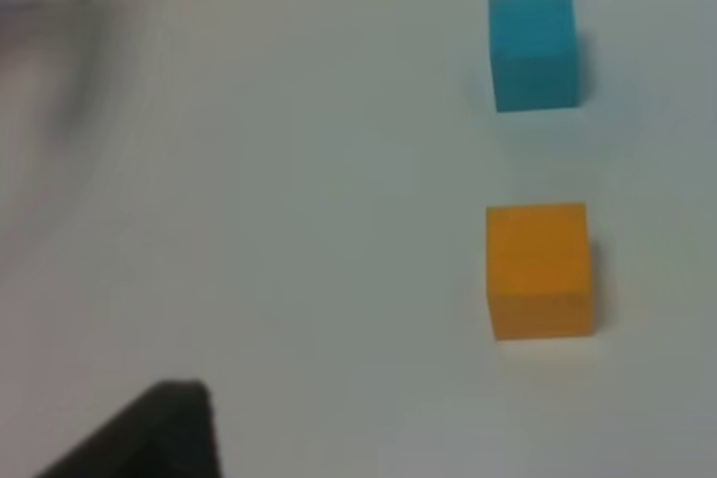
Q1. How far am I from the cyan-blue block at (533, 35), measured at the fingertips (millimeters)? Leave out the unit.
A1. 332

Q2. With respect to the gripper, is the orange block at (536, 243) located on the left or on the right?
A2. right

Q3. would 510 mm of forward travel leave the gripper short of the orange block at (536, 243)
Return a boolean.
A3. False

